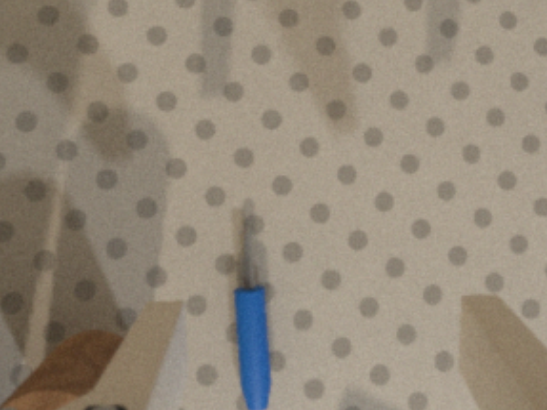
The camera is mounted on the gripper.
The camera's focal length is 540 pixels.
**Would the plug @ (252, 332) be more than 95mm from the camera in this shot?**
Yep.

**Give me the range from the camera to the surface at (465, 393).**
Approx. 188mm.

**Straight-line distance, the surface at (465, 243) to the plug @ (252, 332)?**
Approx. 76mm.

